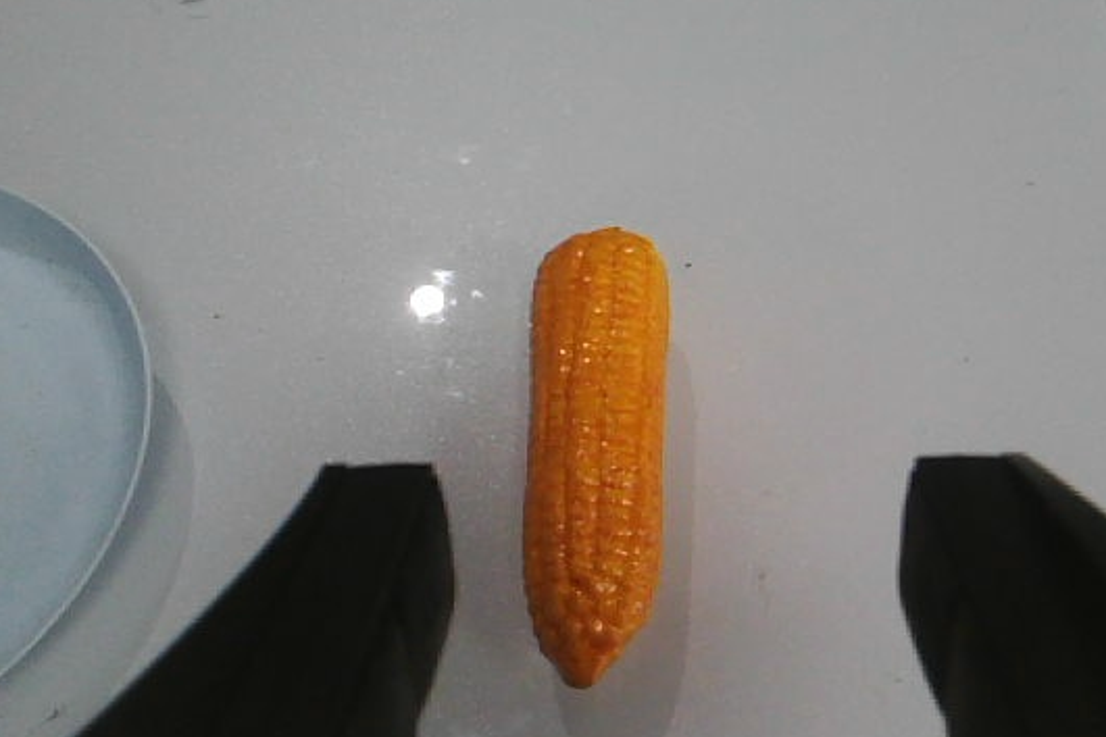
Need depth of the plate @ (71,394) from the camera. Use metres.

Somewhere near 0.334 metres.

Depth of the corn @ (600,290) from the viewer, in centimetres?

I'd estimate 30.8 centimetres.

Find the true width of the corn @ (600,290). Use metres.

My estimate is 0.037 metres.

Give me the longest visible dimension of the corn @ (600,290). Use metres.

My estimate is 0.132 metres.

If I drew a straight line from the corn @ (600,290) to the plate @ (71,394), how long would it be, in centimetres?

Close to 17.7 centimetres.

